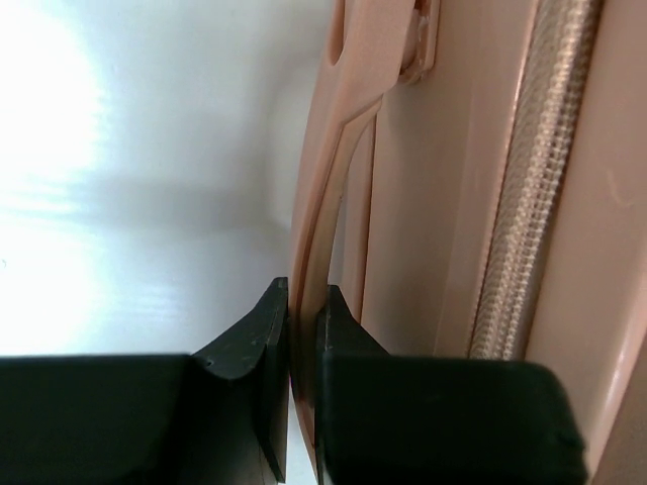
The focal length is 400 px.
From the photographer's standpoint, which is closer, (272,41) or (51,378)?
(51,378)

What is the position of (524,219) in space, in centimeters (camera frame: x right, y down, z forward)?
(3.3, -0.4, 6.5)

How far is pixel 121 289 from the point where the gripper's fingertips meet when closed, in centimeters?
7.5

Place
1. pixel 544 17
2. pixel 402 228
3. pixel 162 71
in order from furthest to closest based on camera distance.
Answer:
1. pixel 162 71
2. pixel 402 228
3. pixel 544 17

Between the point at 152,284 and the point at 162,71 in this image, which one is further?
the point at 152,284

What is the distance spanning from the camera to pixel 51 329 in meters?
0.152

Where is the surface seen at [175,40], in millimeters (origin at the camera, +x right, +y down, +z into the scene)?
(-51, -70, 134)

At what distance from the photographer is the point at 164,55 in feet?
0.441

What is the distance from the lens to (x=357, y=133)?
8.9cm

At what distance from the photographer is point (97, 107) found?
132mm

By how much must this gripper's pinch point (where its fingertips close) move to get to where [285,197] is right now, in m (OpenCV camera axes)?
(-0.010, -0.038, 0.022)

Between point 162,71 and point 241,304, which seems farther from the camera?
point 241,304

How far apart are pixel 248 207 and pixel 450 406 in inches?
5.70

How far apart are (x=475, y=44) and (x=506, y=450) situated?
70 millimetres

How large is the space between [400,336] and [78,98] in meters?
0.128

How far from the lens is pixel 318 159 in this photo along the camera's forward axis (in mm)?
94

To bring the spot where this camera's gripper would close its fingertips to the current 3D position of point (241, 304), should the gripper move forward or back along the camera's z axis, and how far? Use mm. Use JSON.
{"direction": "forward", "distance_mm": 33}

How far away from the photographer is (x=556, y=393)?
3.2 cm

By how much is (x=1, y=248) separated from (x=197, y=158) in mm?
73

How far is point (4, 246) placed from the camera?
136mm

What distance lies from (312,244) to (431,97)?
0.045 m

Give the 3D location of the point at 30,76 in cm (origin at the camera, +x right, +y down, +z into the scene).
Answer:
(-9.1, -5.3, 12.2)

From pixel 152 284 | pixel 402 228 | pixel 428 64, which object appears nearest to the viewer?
pixel 428 64

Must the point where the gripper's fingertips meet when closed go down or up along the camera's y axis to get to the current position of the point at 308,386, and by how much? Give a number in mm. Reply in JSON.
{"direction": "down", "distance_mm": 24}

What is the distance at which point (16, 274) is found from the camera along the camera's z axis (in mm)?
140

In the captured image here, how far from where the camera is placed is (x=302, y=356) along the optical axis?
11.3cm

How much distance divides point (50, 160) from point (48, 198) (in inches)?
0.53
